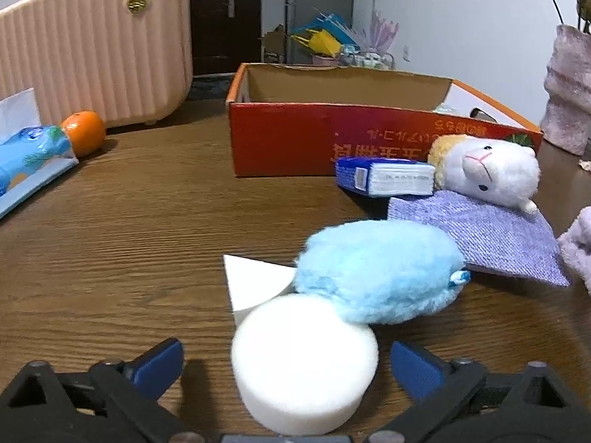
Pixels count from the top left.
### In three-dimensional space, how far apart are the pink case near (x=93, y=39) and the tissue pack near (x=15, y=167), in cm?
19.7 centimeters or so.

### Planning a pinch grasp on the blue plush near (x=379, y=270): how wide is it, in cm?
Around 4.7 centimeters across.

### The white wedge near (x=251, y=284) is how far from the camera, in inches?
6.8 inches, roughly.

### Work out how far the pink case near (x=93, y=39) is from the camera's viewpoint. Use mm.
The pink case near (x=93, y=39) sits about 315 millimeters away.

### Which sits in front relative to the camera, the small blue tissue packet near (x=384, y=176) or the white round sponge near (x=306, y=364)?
The white round sponge sits closer.

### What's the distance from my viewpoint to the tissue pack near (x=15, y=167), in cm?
I'd say 25.4 centimeters.

